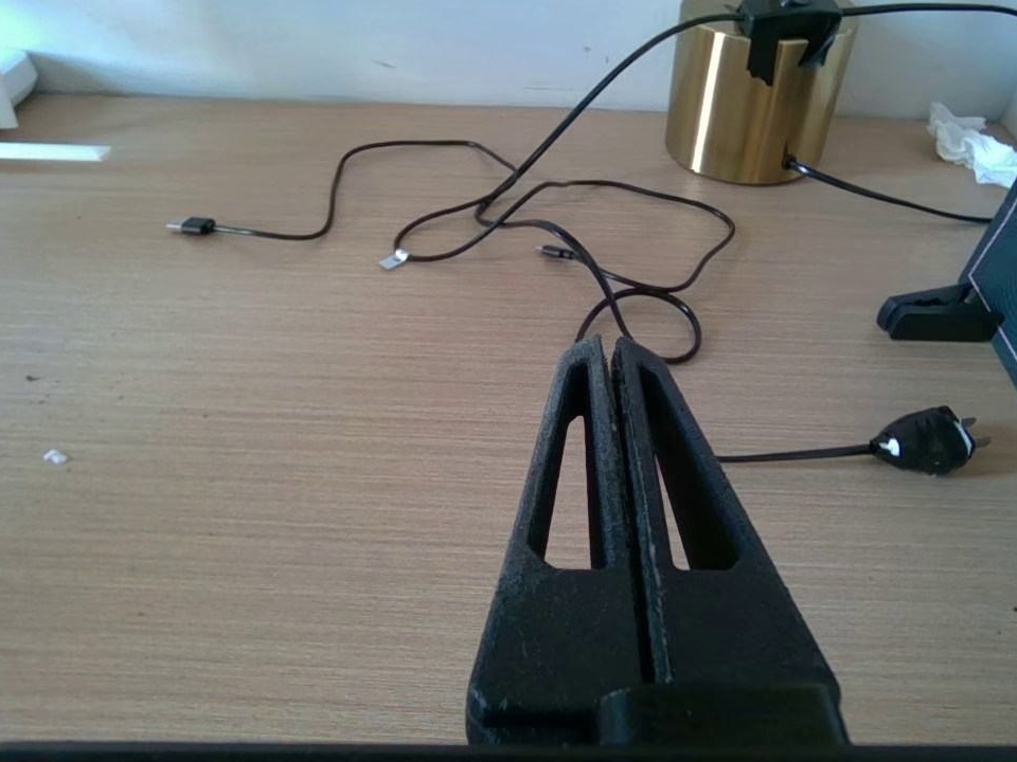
What does the black clip measure across, in cm? A rough figure will do. -> 3 cm wide.
What length does the black clip have, in cm? A rough figure will do. -> Probably 7 cm.
How far is the black clip to the black plug, in cm? A rough figure will do. -> Roughly 10 cm.
If I'm looking through this camera, how far away is the black clip, in cm? A rough figure will do. -> 41 cm, roughly.
Range to the black plug, in cm? A rough figure will do. -> Depth: 34 cm.
